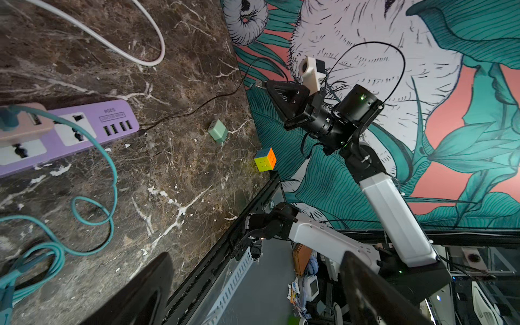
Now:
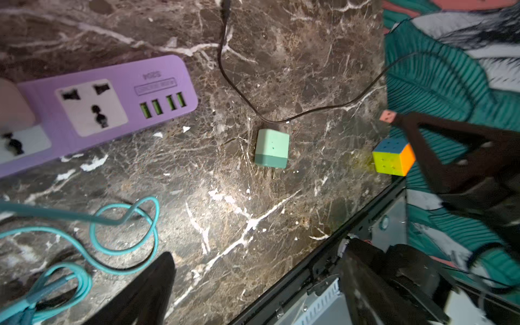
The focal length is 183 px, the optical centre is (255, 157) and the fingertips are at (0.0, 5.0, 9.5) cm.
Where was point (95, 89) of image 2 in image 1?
[74, 118]
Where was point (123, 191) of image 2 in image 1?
[84, 189]
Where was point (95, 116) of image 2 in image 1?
[74, 134]
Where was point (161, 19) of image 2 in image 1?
[105, 78]
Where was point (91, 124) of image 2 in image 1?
[72, 139]
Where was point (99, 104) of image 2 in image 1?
[77, 127]
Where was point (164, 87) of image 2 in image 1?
[117, 117]
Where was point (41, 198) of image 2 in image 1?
[18, 197]
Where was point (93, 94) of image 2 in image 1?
[73, 121]
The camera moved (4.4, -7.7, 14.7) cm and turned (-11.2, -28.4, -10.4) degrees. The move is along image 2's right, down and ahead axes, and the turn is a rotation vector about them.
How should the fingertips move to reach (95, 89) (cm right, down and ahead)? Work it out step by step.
Same point in image 1: (74, 118)
Lens distortion: small
With the camera's turn undone = (74, 118) rotated by (11.2, 28.4, 10.4) degrees = (205, 75)
Disparity in x = 205 - 95 = 110 px
Pixels from centre = 205 - 255 = -50 px
Depth = (focal length * move right - pixels from centre * move ahead) / disparity = (183 * 4.4 - (-50) * 14.7) / 110 = (805.2 - (-735)) / 110 = 1540.2 / 110 = 14.0 cm
Right of the camera ≈ -12.3 cm
Down from the camera ≈ -4.9 cm
Offset = (right, down, depth) - fingertips = (-12.3, -4.9, 14.0) - (0.0, 5.0, 9.5) = (-12.3, -9.9, 4.5) cm
Is that point where the fingertips would close? no
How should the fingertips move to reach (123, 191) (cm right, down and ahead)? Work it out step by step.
Same point in image 1: (84, 189)
Lens distortion: small
With the camera's turn undone = (84, 189) rotated by (11.2, 28.4, 10.4) degrees = (208, 132)
Disparity in x = 208 - 123 = 85 px
Pixels from centre = 208 - 255 = -47 px
Depth = (focal length * move right - pixels from centre * move ahead) / disparity = (183 * 4.4 - (-47) * 14.7) / 85 = (805.2 - (-690.9)) / 85 = 1496.1 / 85 = 17.6 cm
Right of the camera ≈ -12.7 cm
Down from the camera ≈ 3.0 cm
Offset = (right, down, depth) - fingertips = (-12.7, 3.0, 17.6) - (0.0, 5.0, 9.5) = (-12.7, -2.0, 8.1) cm
Is that point where the fingertips would close? no
